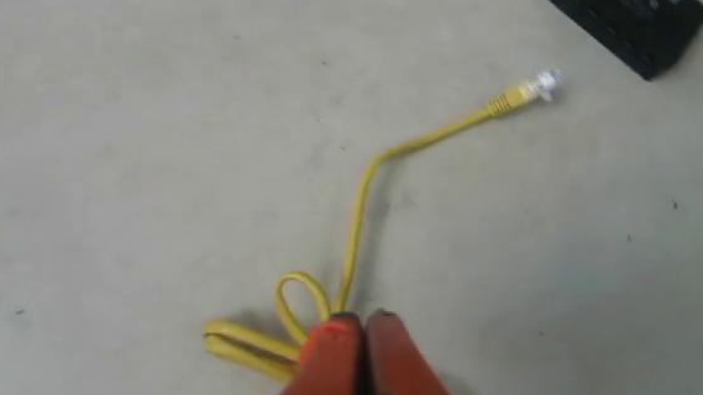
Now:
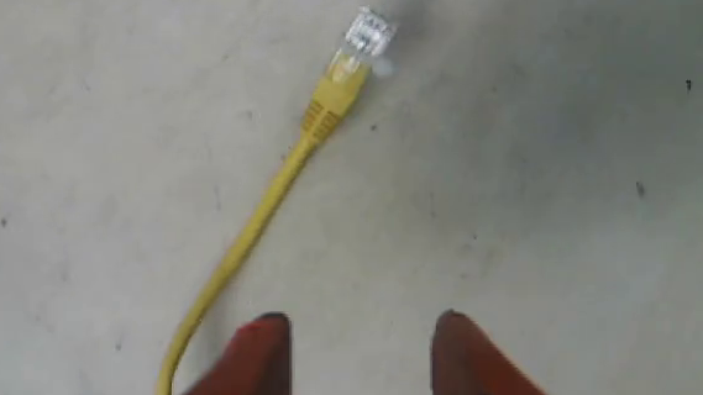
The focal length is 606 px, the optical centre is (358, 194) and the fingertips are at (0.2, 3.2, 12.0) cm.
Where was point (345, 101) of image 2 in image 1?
[520, 102]
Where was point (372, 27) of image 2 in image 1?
[551, 75]
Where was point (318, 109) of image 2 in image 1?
[503, 98]
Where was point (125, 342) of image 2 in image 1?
[347, 148]
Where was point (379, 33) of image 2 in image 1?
[554, 79]
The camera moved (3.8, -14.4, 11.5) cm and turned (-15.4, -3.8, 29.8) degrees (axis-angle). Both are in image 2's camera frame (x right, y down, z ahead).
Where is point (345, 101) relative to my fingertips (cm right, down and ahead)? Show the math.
In image 1: (520, 102)
Lens distortion: small
With the camera's turn undone = (520, 102) rotated by (15.4, 3.8, -29.8) degrees = (460, -163)
Shift in y = -163 − 101 = -264 px
Pixels from centre = -163 − 194 = -357 px
Depth = (focal length × move down − pixels from centre × move ahead) ÷ shift = (606 × (-14.4) − (-357) × 11.5) ÷ (-264) = (-8726.4 − (-4105.5)) ÷ (-264) = -4620.9 ÷ (-264) = 17.5 cm
Right of the camera = (x − centre x) × depth ÷ focal length = (345 − 358) × 17.5 ÷ 606 = -0.4 cm
Down from the camera = (y − centre y) × depth ÷ focal length = (101 − 194) × 17.5 ÷ 606 = -2.7 cm
From the fingertips = (right, down, depth) − fingertips = (-0.4, -2.7, 17.5) − (0.2, 3.2, 12.0) = (-0.6, -5.9, 5.5) cm
Between the fingers? no
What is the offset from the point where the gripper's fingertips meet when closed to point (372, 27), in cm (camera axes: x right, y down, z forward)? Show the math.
In image 1: (551, 75)
Lens distortion: small
With the camera's turn undone = (551, 75) rotated by (15.4, 3.8, -29.8) degrees = (478, -213)
Shift in y = -213 − 27 = -240 px
Pixels from centre = -213 − 194 = -407 px
Depth = (focal length × move down − pixels from centre × move ahead) ÷ shift = (606 × (-14.4) − (-407) × 11.5) ÷ (-240) = (-8726.4 − (-4680.5)) ÷ (-240) = -4045.9 ÷ (-240) = 16.9 cm
Right of the camera = (x − centre x) × depth ÷ focal length = (372 − 358) × 16.9 ÷ 606 = 0.4 cm
Down from the camera = (y − centre y) × depth ÷ focal length = (27 − 194) × 16.9 ÷ 606 = -4.7 cm
From the fingertips = (right, down, depth) − fingertips = (0.4, -4.7, 16.9) − (0.2, 3.2, 12.0) = (0.2, -7.9, 4.9) cm
Between the fingers? no
